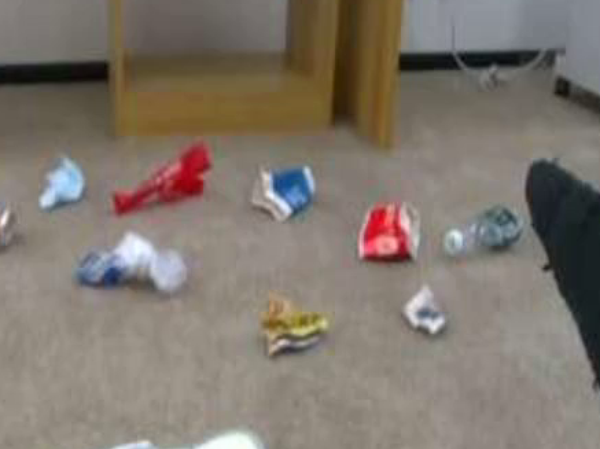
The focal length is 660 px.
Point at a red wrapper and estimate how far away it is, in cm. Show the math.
Position in the image: (389, 236)
Opposite edges: (360, 231), (419, 231)
Apparent size = 419 − 360 = 59 px
Real size ≈ 10.8 cm
Distance from the camera = focal length × real size ÷ apparent size = 660 × 10.8 ÷ 59 = 120.8 cm
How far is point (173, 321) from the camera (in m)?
1.032
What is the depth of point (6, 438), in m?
0.815
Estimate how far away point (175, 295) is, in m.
1.091
